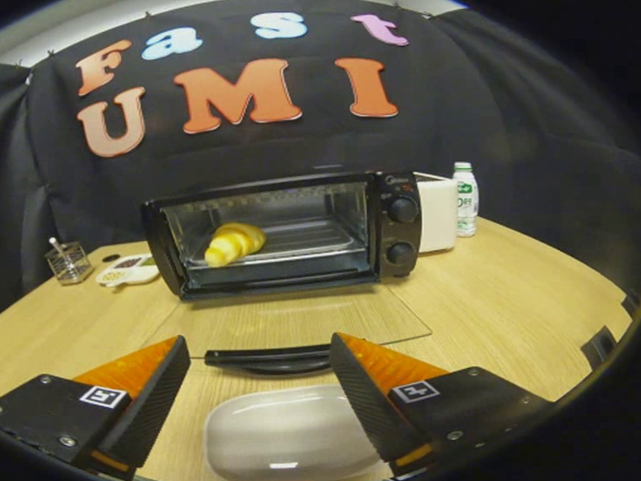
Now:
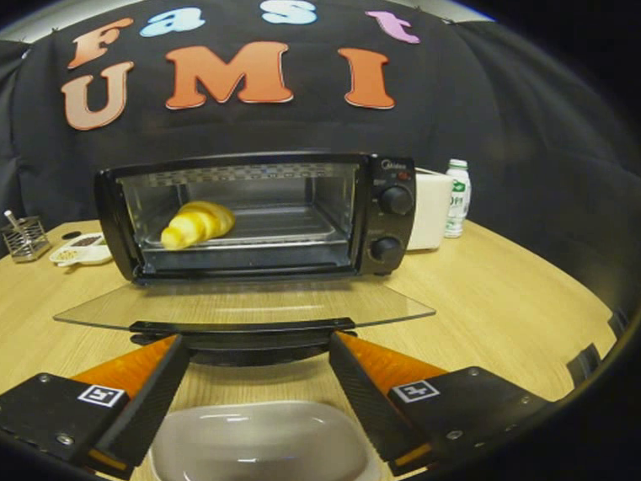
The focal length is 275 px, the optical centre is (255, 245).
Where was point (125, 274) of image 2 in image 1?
[174, 290]
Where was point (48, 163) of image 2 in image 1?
[75, 190]
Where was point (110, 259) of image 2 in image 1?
[156, 278]
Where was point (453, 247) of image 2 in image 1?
[467, 245]
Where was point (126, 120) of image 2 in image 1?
[147, 146]
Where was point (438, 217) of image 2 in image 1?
[448, 220]
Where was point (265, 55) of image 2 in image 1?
[268, 73]
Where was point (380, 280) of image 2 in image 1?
[399, 281]
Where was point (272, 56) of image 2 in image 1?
[274, 74]
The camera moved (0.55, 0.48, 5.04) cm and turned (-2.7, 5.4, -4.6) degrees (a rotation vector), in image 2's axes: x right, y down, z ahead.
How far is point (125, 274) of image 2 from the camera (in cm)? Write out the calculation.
Match in image 1: (174, 290)
Lens distortion: too large to triangulate
Estimated depth ≈ 33.9 cm
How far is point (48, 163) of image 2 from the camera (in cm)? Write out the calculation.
Match in image 1: (75, 190)
Lens distortion: too large to triangulate
Estimated depth ≈ 75.5 cm
